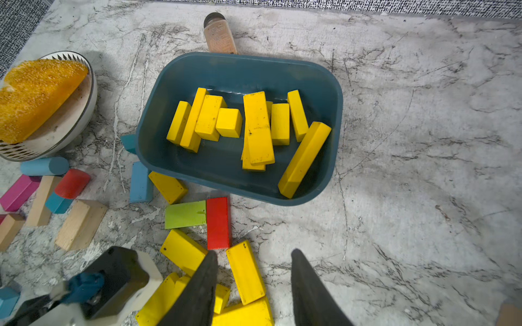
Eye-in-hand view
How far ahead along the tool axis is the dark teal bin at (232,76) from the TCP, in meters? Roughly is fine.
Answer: 0.23 m from the fingertips.
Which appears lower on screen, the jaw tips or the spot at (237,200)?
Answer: The jaw tips are lower in the image.
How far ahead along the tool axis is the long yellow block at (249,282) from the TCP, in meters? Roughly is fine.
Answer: 0.07 m from the fingertips.
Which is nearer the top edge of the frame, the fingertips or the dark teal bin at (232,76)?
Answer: The dark teal bin at (232,76) is closer to the top edge than the fingertips.
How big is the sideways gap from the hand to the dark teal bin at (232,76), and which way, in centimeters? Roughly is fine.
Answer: Probably 3 cm left.
